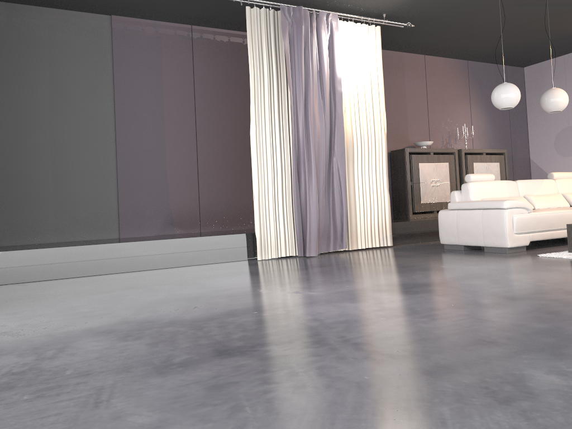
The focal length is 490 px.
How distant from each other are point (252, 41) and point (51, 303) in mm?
3518

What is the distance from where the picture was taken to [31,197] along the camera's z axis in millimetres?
5510

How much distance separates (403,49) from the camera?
7946mm

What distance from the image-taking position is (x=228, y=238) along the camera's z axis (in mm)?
5460

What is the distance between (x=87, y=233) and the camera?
18.9ft

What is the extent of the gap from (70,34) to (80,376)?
5051mm

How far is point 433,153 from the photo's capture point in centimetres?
774

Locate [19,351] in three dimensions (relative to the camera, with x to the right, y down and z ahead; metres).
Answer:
(-1.17, 0.71, 2.17)

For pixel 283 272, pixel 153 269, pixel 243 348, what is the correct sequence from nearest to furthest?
pixel 243 348 → pixel 283 272 → pixel 153 269

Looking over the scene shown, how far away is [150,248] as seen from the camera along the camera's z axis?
5069mm

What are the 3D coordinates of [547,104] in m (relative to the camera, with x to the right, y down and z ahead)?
(3.12, -1.03, 5.91)

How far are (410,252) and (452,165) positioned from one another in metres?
2.92

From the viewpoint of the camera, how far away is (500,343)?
6.33 ft

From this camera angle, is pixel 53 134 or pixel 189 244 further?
pixel 53 134

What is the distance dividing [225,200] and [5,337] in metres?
4.18

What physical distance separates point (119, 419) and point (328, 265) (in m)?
3.45

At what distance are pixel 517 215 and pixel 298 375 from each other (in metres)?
4.02

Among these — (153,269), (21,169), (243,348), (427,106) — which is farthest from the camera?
(427,106)

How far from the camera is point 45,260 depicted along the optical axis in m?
4.63

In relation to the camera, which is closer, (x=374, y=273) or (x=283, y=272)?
(x=374, y=273)

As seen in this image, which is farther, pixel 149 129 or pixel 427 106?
pixel 427 106

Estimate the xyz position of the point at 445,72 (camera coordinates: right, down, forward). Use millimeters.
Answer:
(2733, -2008, 8480)

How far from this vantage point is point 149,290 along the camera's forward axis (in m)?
3.69
